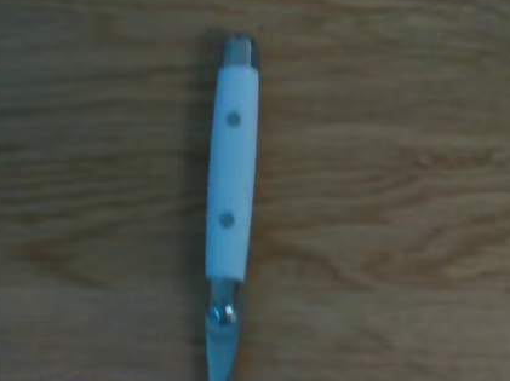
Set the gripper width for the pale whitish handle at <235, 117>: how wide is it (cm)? Around 1.5 centimeters
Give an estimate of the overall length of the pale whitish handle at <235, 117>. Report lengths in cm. Around 7.6 centimeters
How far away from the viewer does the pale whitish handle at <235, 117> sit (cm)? Around 25.2 centimeters
